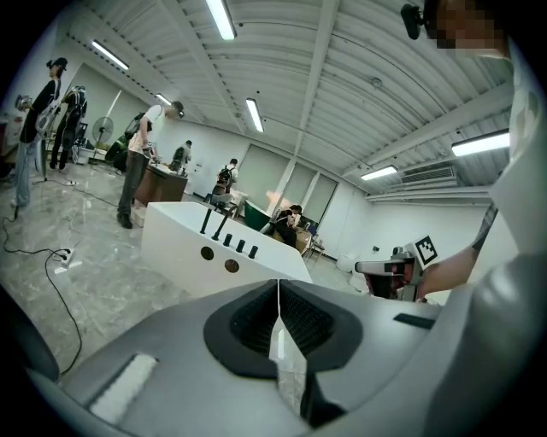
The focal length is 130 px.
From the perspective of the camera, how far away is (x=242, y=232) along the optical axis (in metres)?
1.305

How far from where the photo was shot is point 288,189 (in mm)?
4288

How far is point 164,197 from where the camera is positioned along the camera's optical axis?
5.162 feet

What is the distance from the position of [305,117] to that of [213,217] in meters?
2.453

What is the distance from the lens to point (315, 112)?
202.2cm

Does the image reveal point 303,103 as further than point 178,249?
Yes

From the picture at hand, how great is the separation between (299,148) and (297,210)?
7.247 feet

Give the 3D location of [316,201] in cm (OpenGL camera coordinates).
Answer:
(139.5, 56.6, -424.1)

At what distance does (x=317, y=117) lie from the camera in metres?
2.139

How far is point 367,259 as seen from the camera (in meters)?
3.212

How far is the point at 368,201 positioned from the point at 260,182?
3889 mm

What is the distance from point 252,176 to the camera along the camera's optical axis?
424.6 cm

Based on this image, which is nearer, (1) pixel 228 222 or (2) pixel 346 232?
(1) pixel 228 222

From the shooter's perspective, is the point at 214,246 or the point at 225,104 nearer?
the point at 214,246

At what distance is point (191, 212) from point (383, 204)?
485.0 cm

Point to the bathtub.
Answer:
(179, 232)

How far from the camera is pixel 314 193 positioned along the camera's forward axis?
4.231 meters

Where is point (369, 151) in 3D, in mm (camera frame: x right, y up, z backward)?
(2065, 1457, -2283)
